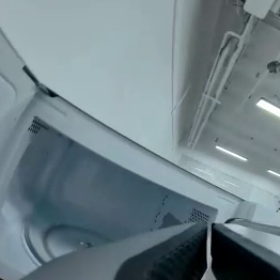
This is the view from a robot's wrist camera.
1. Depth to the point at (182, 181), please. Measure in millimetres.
I'd estimate 208 millimetres.
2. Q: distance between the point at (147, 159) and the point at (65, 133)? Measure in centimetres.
9.9 centimetres or so.
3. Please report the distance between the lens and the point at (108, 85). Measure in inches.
41.8 inches from the camera.
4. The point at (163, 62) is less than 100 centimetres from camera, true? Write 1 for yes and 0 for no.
0
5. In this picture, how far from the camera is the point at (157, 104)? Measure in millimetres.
2047 millimetres or so.
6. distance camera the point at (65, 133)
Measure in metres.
0.193 metres or so.
